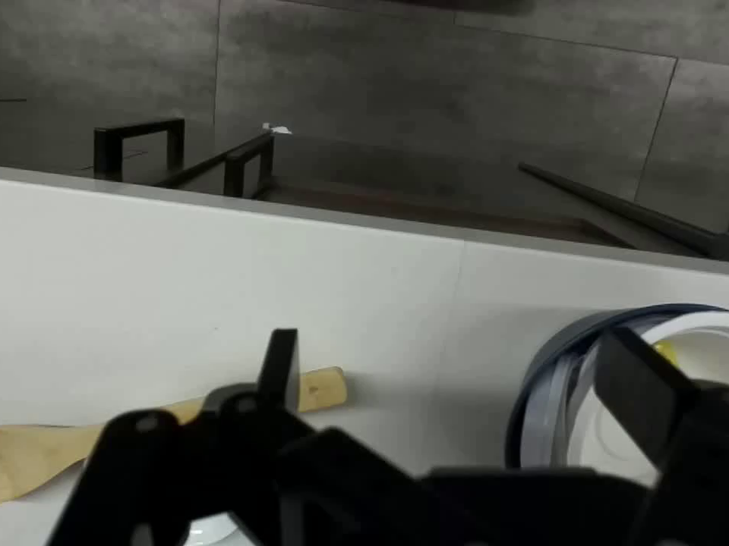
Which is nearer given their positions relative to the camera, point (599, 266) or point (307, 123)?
point (599, 266)

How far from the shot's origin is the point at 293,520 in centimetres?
9.7

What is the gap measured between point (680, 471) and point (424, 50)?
1.514 metres

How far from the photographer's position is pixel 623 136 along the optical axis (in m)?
1.544

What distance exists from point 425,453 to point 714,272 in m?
0.232

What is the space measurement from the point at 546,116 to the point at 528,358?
1.290 m

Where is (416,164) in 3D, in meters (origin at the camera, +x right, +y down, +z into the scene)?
(0.141, -0.298, 1.529)

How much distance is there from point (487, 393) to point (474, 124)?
4.110 feet

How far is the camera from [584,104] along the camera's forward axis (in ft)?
4.976

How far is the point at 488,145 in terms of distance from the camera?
1.546 m

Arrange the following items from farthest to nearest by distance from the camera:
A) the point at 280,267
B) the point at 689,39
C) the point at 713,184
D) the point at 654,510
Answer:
the point at 713,184, the point at 689,39, the point at 280,267, the point at 654,510

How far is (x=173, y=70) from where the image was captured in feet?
4.868

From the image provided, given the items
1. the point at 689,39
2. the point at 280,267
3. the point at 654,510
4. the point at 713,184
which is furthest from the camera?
the point at 713,184

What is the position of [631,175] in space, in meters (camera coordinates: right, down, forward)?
(0.740, -0.271, 1.578)

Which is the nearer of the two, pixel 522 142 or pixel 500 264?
pixel 500 264

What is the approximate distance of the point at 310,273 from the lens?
36.5 centimetres

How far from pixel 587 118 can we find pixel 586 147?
7.7 cm

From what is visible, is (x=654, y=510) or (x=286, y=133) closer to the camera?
(x=654, y=510)

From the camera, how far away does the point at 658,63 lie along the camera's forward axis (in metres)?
1.487

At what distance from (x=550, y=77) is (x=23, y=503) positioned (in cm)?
148.5

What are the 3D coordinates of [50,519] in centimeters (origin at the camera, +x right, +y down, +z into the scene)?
(-24.3, 19.1, 42.2)

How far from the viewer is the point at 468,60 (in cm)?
147.8

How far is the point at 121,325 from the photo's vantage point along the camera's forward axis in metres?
0.373
